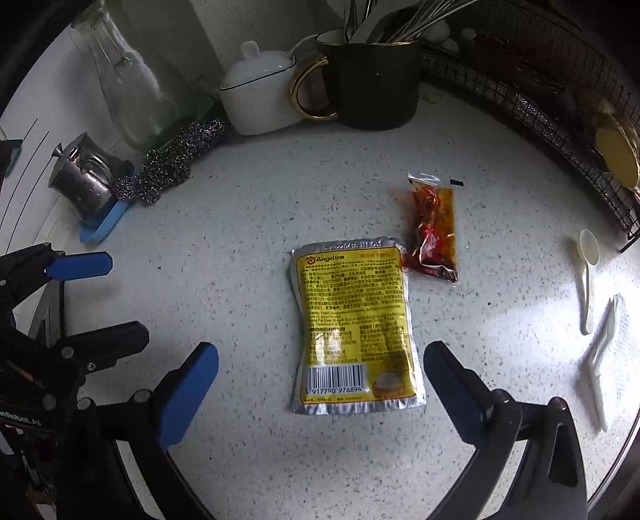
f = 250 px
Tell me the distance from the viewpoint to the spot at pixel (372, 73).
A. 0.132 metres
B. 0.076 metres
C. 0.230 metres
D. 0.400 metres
A
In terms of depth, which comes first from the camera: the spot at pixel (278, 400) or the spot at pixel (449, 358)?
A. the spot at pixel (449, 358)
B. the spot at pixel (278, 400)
A
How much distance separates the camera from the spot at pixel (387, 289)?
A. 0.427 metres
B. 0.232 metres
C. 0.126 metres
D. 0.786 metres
C
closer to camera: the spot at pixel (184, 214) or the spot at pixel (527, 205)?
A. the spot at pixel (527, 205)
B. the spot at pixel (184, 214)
A
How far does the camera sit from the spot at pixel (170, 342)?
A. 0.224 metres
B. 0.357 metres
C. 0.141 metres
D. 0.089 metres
C
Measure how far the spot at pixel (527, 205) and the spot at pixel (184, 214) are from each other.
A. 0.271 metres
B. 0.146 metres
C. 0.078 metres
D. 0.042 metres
A
